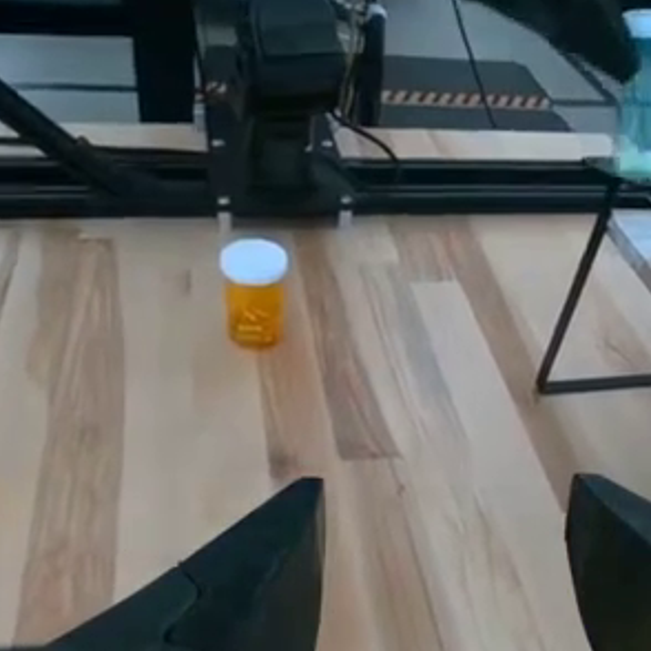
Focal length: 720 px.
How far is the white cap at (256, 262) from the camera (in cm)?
48.7
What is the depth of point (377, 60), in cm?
136.6
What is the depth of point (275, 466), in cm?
44.7
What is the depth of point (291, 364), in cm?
51.3
